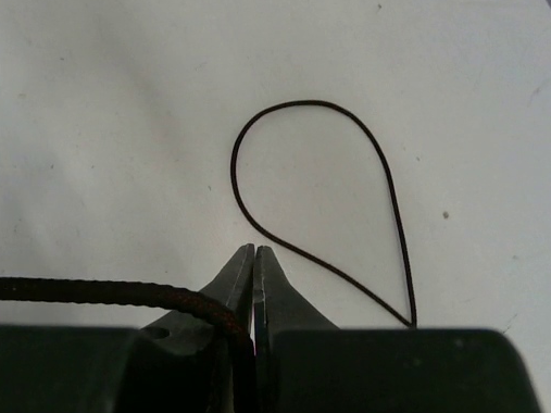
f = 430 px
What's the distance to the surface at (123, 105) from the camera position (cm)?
36.0 cm

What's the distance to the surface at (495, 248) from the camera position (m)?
0.377 m

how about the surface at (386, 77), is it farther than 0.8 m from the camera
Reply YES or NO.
NO

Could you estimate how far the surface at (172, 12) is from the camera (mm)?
381 mm

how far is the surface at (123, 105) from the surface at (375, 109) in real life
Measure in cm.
22.2 cm

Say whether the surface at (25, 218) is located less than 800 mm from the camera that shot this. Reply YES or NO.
YES

